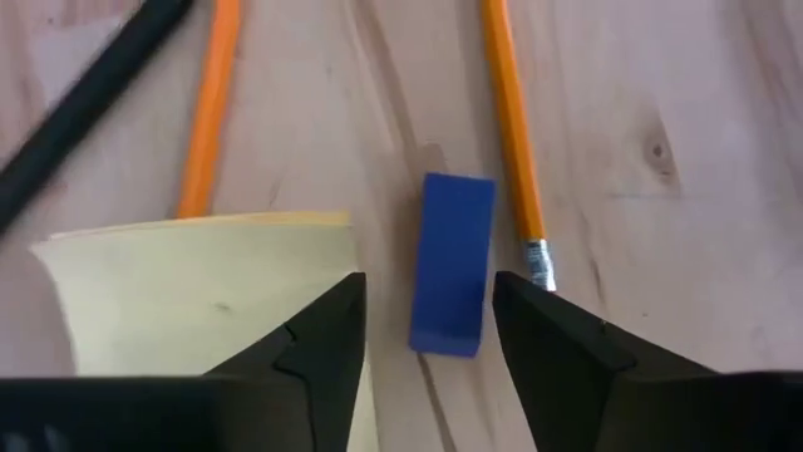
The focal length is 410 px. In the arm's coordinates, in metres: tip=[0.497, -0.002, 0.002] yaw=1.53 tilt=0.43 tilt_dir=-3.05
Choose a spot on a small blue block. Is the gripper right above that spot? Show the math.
Small blue block: at (453, 263)
Where the gripper would land: (439, 295)
Error right in the image: about 0.003 m
Error up in the image: about 0.009 m
Image right, in the arm's axes = (cos(yaw), sin(yaw)) = (cos(1.53), sin(1.53)) = (0.041, 0.999)
Image up, in the arm's axes = (-sin(yaw), cos(yaw)) = (-0.999, 0.041)
Move = error right * image right + error up * image up = 0.003 * (0.041, 0.999) + 0.009 * (-0.999, 0.041) = (-0.009, 0.003) m
Goal = tip + move = (0.497, -0.002) + (-0.009, 0.003) = (0.488, 0.001) m
Length of the move = sqrt((-0.009)^2 + 0.003^2) = 0.009 m
Lined up (within 0.02 m)? 0.009 < 0.02, so yes
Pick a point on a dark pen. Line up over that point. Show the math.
Dark pen: at (87, 102)
Where the gripper would land: (439, 295)
Error right in the image: about -0.101 m
Error up in the image: about 0.054 m
Image right, in the arm's axes = (cos(yaw), sin(yaw)) = (cos(1.53), sin(1.53)) = (0.041, 0.999)
Image up, in the arm's axes = (-sin(yaw), cos(yaw)) = (-0.999, 0.041)
Move = error right * image right + error up * image up = -0.101 * (0.041, 0.999) + 0.054 * (-0.999, 0.041) = (-0.058, -0.099) m
Goal = tip + move = (0.497, -0.002) + (-0.058, -0.099) = (0.439, -0.101) m
Length of the move = sqrt((-0.058)^2 + (-0.099)^2) = 0.115 m
Lined up to begin with (within 0.02 m)? 0.115 >= 0.02, so no
